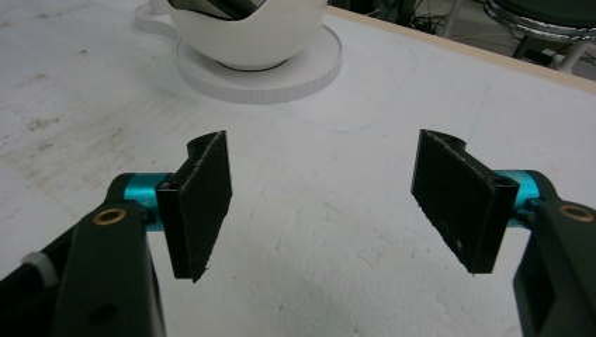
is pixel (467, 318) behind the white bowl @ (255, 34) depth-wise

no

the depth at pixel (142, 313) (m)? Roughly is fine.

Roughly 0.05 meters.

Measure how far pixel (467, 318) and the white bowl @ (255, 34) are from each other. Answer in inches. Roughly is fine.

Estimated: 9 inches.

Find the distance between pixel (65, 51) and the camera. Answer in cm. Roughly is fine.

32 centimeters, roughly.

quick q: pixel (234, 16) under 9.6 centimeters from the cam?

no

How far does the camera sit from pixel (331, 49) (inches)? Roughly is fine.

Pixel (331, 49) sits about 12 inches away.

